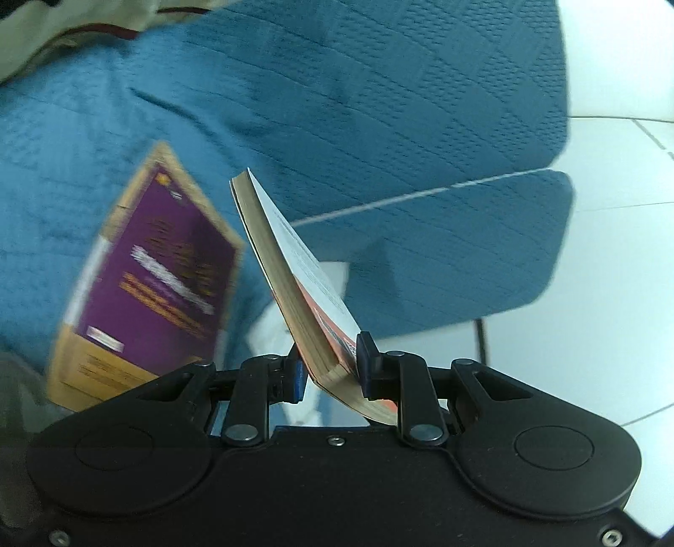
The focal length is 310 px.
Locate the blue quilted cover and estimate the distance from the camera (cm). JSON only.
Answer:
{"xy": [379, 105], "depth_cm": 39.5}

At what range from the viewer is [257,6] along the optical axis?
0.29 meters

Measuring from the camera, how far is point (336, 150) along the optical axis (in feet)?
1.47

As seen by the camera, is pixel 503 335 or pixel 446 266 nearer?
pixel 446 266

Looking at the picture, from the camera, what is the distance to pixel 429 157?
1.442 ft

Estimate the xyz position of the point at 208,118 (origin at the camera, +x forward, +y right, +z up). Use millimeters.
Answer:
(374, -166, 209)

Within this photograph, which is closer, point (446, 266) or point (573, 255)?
point (446, 266)

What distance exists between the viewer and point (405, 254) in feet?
1.75

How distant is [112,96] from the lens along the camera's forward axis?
22.5cm

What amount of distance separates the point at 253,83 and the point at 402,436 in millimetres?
451

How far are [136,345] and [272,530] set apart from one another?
0.25 m

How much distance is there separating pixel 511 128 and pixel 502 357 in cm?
53.5

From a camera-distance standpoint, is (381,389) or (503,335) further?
(503,335)

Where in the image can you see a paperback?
(291, 269)

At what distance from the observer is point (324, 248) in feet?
1.76

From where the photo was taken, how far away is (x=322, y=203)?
0.51 m

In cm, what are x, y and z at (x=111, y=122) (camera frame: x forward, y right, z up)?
(22.9, -21.5, 14.5)

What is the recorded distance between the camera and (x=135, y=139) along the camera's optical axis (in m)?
0.26

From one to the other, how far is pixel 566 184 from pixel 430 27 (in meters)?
0.32
